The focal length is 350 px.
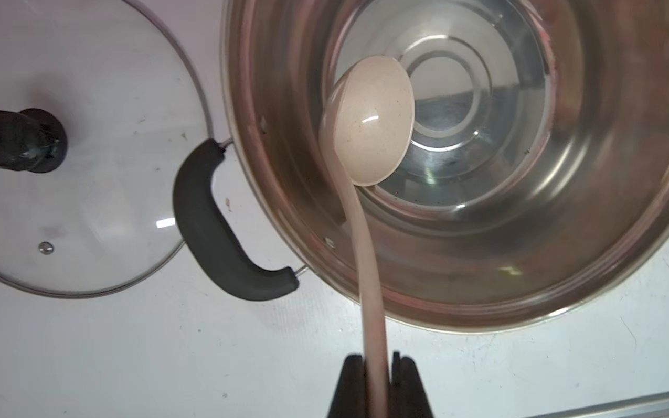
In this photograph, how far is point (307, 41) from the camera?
9.18 inches

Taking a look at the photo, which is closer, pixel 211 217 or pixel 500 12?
pixel 211 217

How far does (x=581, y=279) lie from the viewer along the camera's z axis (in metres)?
0.195

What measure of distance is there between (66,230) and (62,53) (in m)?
0.136

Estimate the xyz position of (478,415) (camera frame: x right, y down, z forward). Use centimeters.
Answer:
(13.7, 18.0, 33.0)

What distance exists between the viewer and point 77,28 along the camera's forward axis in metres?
0.300

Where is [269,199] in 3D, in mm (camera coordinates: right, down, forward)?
(-33, -6, 195)

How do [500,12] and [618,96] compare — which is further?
[500,12]

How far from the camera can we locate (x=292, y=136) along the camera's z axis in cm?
22.5

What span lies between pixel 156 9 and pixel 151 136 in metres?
0.094

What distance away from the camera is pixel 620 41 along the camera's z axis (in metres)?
0.200

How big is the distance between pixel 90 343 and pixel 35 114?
19.4 centimetres

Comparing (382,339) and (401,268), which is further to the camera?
(401,268)

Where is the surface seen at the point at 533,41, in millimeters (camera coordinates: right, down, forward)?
(163, -128, 258)

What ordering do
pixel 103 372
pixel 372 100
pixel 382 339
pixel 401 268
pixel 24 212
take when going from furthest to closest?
pixel 103 372 > pixel 24 212 > pixel 372 100 > pixel 401 268 > pixel 382 339

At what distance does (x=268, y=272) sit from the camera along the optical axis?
0.200 meters

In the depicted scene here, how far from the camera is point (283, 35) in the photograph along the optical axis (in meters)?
0.210

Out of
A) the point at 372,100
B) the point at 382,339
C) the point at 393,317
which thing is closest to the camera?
the point at 382,339

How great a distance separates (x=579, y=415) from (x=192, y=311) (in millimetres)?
371

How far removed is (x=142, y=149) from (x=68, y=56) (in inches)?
3.43

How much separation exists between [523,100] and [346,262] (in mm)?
199

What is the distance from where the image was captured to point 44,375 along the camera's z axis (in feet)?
1.231

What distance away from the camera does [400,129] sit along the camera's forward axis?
259 millimetres
